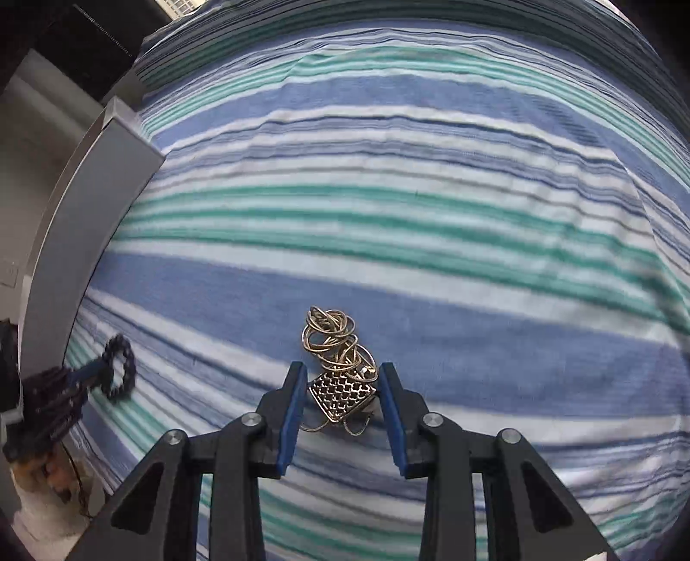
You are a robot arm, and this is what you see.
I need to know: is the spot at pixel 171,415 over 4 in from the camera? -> yes
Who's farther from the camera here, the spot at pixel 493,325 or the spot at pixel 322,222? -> the spot at pixel 322,222
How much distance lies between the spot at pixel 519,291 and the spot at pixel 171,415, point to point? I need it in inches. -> roughly 9.1 in
